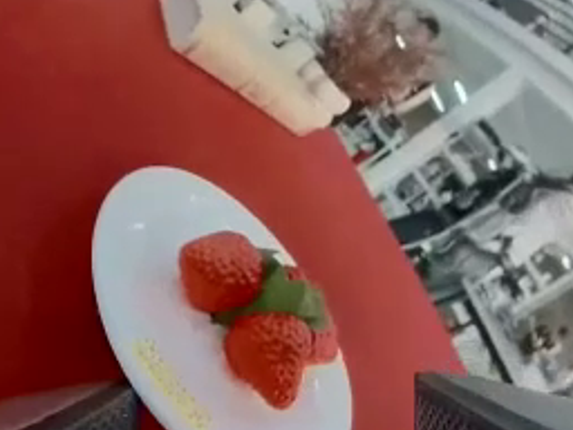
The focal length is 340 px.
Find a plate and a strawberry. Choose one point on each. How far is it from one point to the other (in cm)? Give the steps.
Plate: at (164, 343), depth ≈ 11.3 cm
Strawberry: at (267, 346), depth ≈ 12.2 cm
Offset across the image ≈ 3.7 cm
Depth offset = 12.2 − 11.3 = 0.9 cm
Straight-line distance = √(offset across the image² + depth offset²) = √(3.7² + 0.9²) = 3.8 cm
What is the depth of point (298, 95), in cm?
41.6
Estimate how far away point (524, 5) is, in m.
3.46
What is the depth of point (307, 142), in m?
0.47
